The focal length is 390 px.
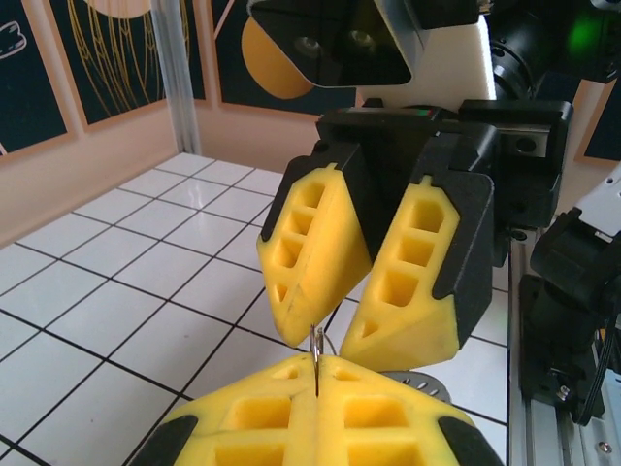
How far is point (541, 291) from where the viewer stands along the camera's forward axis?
422mm

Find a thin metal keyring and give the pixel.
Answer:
(316, 342)

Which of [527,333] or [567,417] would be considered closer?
[567,417]

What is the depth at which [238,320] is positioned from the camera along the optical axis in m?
0.460

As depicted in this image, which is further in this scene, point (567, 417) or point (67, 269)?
point (67, 269)

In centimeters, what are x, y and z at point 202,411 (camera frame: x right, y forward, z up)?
(-1.8, 6.6, -3.0)

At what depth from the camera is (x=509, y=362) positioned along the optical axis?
416 millimetres

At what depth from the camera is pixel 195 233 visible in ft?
2.008

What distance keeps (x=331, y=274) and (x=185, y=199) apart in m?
0.608

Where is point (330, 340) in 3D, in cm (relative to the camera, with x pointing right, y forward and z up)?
(2.5, 43.9, -12.0)

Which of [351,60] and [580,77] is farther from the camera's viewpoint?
[580,77]

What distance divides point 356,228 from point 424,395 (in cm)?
9.0

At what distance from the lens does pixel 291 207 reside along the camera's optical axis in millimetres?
144

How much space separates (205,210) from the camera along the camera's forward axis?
67.3 centimetres

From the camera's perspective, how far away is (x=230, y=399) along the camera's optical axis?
70 mm

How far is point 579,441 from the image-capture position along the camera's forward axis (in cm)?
34.6

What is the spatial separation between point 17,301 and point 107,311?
0.393ft

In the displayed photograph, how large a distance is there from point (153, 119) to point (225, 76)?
0.609 feet
